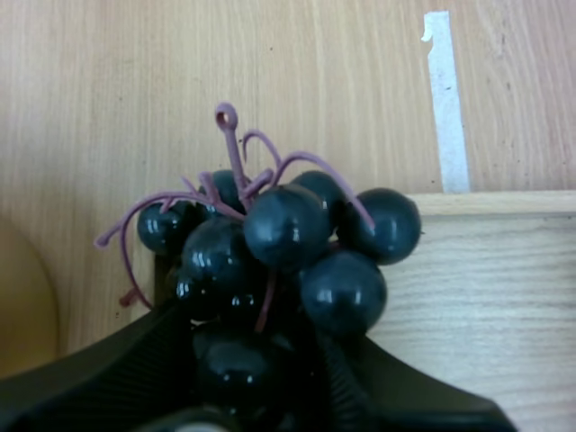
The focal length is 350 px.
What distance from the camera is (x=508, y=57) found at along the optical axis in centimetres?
15.9

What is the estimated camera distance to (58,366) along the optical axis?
6.8 cm

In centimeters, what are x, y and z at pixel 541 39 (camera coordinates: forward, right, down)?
(16.0, 11.5, -8.3)

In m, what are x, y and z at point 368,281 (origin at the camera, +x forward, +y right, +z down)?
(0.086, 0.019, 0.015)

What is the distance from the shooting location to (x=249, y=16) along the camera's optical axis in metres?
0.16

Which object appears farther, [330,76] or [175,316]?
[330,76]

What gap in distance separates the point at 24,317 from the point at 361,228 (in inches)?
4.92

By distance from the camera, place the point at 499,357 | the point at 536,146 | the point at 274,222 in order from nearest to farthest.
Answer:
the point at 274,222 → the point at 499,357 → the point at 536,146

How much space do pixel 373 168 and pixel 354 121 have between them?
2.3 centimetres

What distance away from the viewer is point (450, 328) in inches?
5.29

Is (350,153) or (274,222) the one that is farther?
(350,153)

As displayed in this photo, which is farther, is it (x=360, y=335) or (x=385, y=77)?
(x=385, y=77)

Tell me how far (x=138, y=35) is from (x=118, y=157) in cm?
6.0

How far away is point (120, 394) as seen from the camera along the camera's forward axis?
0.07m

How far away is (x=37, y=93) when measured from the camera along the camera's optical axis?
0.527 ft

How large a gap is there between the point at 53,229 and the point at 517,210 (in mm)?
188

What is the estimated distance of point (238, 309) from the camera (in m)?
0.10

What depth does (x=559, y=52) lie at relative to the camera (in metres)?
0.16

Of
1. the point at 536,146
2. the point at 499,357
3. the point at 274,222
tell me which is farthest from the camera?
the point at 536,146

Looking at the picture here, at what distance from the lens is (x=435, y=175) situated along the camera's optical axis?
5.97 inches

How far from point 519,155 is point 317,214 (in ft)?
0.39

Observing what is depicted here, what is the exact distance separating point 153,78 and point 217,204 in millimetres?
92

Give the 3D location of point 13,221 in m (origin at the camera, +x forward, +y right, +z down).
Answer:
(0.152, -0.123, 0.001)
